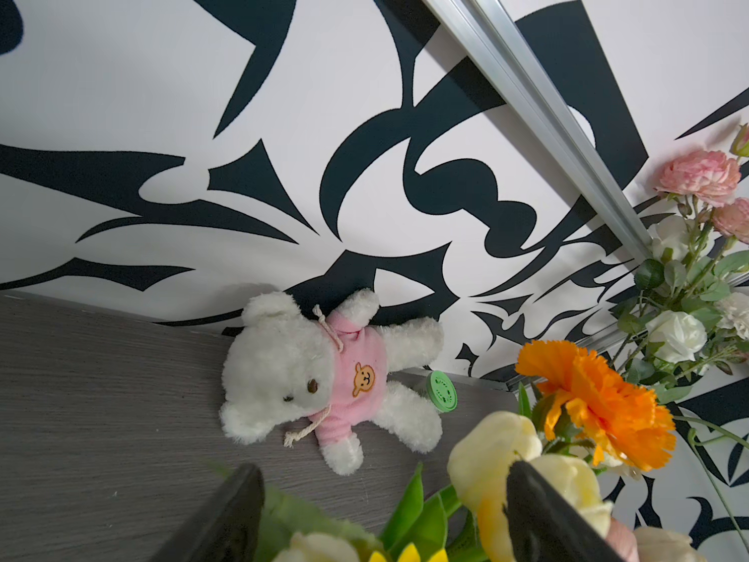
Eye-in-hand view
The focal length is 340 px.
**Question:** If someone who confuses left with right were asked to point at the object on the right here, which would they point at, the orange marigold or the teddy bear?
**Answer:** the teddy bear

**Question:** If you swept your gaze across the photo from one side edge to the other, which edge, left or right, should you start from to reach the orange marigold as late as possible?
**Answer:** left

